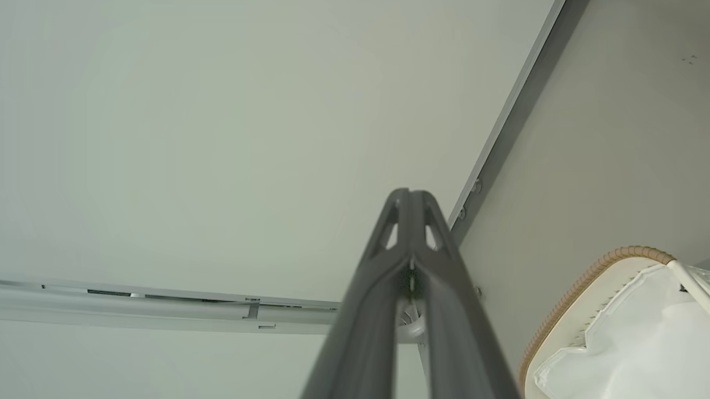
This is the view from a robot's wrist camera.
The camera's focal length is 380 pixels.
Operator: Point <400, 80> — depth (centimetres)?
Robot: The depth is 74.0 cm.
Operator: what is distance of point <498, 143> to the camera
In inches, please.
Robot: 35.3 in from the camera.
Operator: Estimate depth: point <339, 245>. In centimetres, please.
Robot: I'd say 99.2 cm.
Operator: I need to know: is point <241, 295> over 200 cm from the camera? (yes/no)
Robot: No.
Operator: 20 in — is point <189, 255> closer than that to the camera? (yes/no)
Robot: No.
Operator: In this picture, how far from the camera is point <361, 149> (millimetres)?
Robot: Estimated at 829 mm.
